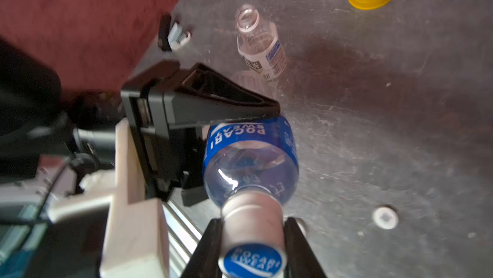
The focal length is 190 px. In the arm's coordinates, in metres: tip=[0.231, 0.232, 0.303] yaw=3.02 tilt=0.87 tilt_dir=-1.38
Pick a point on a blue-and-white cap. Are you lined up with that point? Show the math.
Blue-and-white cap: pixel (252, 250)
Going straight down, the gripper lands at: (253, 231)
Offset right in the image ~ 0.005 m
Offset up in the image ~ -0.003 m
Image right, in the arm's axes = (cos(yaw), sin(yaw)) = (cos(3.02), sin(3.02)) = (-0.993, 0.121)
Image up, in the arm's axes = (-sin(yaw), cos(yaw)) = (-0.121, -0.993)
Move = offset right * image right + offset up * image up = 0.005 * (-0.993, 0.121) + (-0.003) * (-0.121, -0.993) = (-0.005, 0.004) m
New position = tip + move = (0.231, 0.232) + (-0.005, 0.004) = (0.226, 0.236) m
Length of the move = sqrt((-0.005)**2 + 0.004**2) = 0.006 m
Lined up (within 0.02 m)? 0.006 < 0.02, so yes
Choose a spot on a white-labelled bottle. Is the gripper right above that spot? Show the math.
White-labelled bottle: pixel (261, 46)
Going straight down, the gripper lands at: (253, 231)
Offset right in the image ~ -0.030 m, ignoring height (the point only appears right of the landing spot because of the viewpoint)
Offset up in the image ~ 0.196 m
Image right, in the arm's axes = (cos(yaw), sin(yaw)) = (cos(3.02), sin(3.02)) = (-0.993, 0.121)
Image up, in the arm's axes = (-sin(yaw), cos(yaw)) = (-0.121, -0.993)
Move = offset right * image right + offset up * image up = -0.030 * (-0.993, 0.121) + 0.196 * (-0.121, -0.993) = (0.006, -0.198) m
New position = tip + move = (0.231, 0.232) + (0.006, -0.198) = (0.237, 0.034) m
Length of the move = sqrt(0.006**2 + (-0.198)**2) = 0.198 m
Lined up (within 0.02 m)? 0.198 >= 0.02, so no
